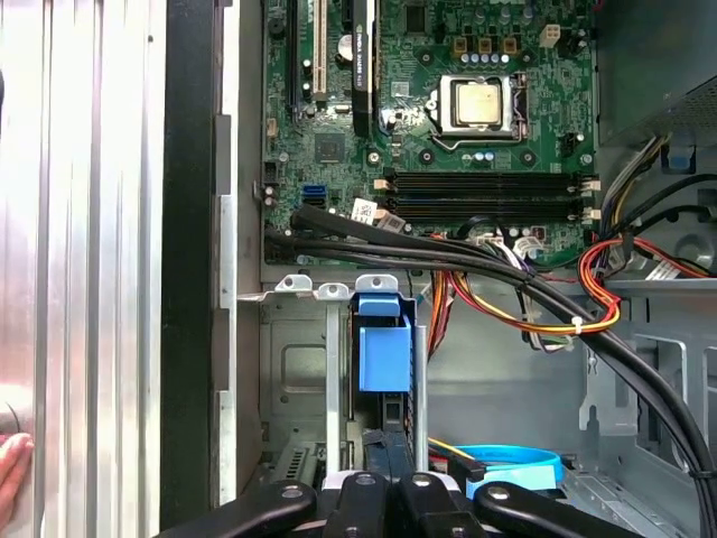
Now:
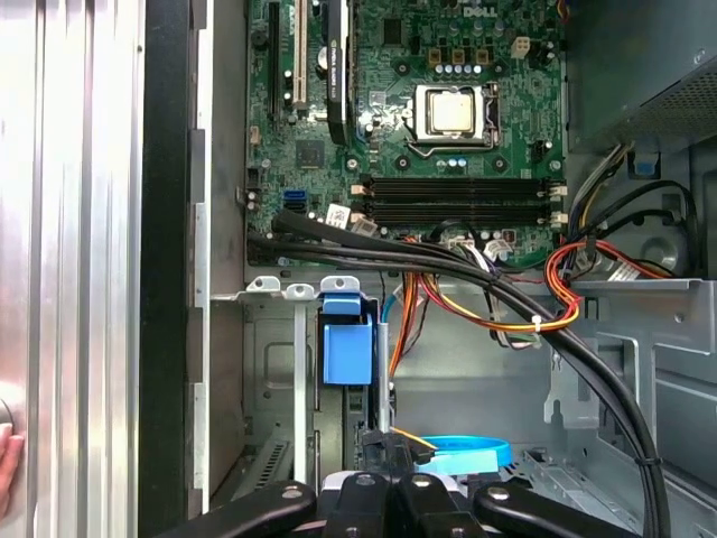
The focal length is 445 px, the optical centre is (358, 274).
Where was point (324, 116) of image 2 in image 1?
[345, 107]
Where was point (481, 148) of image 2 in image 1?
[508, 141]
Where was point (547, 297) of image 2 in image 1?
[582, 297]
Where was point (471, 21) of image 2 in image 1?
[497, 9]
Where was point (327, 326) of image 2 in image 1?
[363, 329]
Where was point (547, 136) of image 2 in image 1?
[577, 128]
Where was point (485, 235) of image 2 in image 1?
[514, 232]
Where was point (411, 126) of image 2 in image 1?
[436, 118]
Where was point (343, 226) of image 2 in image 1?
[369, 222]
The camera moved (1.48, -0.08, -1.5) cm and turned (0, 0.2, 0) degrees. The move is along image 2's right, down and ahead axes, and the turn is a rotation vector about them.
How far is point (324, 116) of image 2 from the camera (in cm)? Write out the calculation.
In image 1: (345, 107)
Lens distortion: small
Without the rotation = (345, 107) rotated by (0, -0.2, 0) degrees = (343, 107)
Shift in x = 343 - 324 = 19 px
Pixels from centre = 343 - 358 = -15 px
Depth = (focal length * move right - pixels from centre * move ahead) / shift = (445 * 1.48 - (-15) * (-1.5)) / 19 = (658.6 - 22.5) / 19 = 636.1 / 19 = 33.5 cm
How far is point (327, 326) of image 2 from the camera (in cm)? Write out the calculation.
In image 1: (363, 329)
Lens distortion: small
Without the rotation = (363, 329) rotated by (0, -0.2, 0) degrees = (361, 329)
Shift in x = 361 - 327 = 34 px
Pixels from centre = 361 - 358 = 3 px
Depth = (focal length * move right - pixels from centre * move ahead) / shift = (445 * 1.48 - 3 * (-1.5)) / 34 = (658.6 - (-4.5)) / 34 = 663.1 / 34 = 19.5 cm
